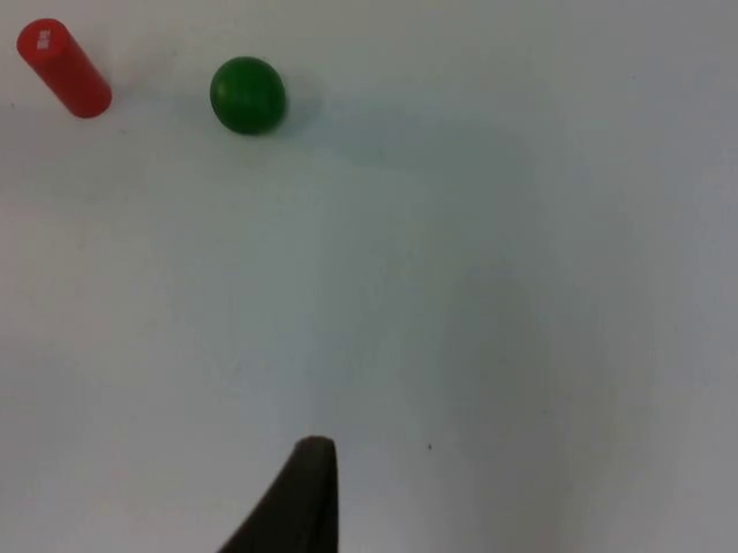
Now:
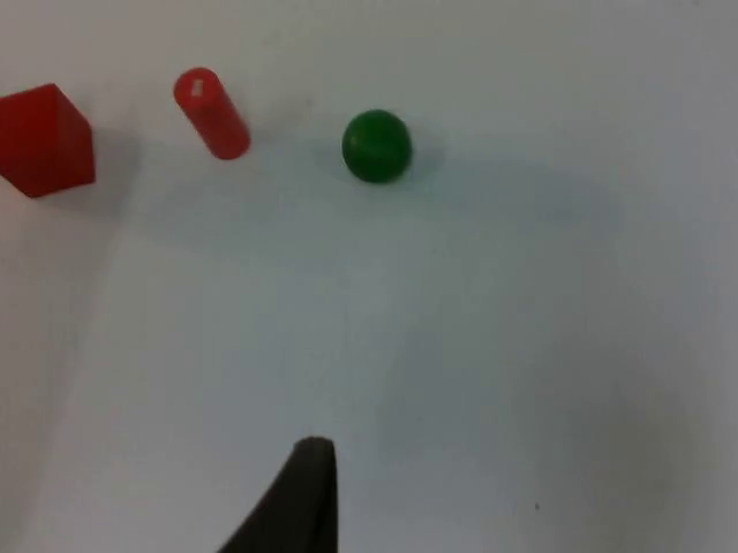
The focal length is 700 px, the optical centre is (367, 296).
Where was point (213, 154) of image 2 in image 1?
[71, 113]
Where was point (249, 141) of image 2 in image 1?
[110, 97]
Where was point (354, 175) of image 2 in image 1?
[226, 128]
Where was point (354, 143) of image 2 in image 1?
[222, 94]
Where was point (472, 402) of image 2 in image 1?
[365, 354]
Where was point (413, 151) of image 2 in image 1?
[288, 100]
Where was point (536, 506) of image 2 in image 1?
[434, 450]
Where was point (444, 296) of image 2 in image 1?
[331, 249]
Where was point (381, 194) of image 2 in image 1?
[258, 147]
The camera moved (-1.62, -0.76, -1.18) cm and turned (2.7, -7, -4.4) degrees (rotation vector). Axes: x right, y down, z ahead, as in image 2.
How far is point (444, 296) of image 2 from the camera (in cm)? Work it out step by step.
In image 1: (331, 249)
Lens distortion: small
Corrected for the turn = (331, 249) rotated by (-2.7, 7, 4.4) degrees = (419, 283)
Shift in x = 419 - 444 = -25 px
Pixels from centre = 419 - 367 = 52 px
Depth = (focal length * move right - pixels from centre * move ahead) / shift = (700 * (-1.62) - 52 * (-1.18)) / (-25) = (-1134 - (-61.36)) / (-25) = -1072.64 / (-25) = 42.9 cm
